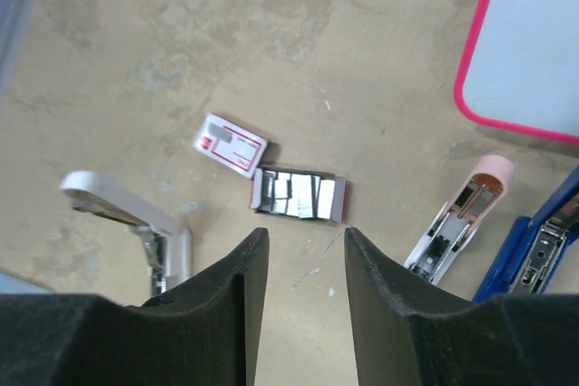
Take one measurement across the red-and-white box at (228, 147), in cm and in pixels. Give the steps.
Actual size: about 3.6 cm
Endpoints: (221, 163), (239, 126)
Size in the image = sqrt((239 - 221)^2 + (163 - 126)^2) = 41 px
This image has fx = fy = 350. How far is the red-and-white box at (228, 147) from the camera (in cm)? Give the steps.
Distance from the camera = focal length * actual size / size in the image = 350 * 3.6 / 41 = 30.7 cm
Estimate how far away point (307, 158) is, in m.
0.300
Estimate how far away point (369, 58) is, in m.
0.292
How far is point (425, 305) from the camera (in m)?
0.068
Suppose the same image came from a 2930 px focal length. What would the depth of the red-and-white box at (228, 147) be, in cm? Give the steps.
Distance from the camera = focal length * actual size / size in the image = 2930 * 3.6 / 41 = 257.3 cm
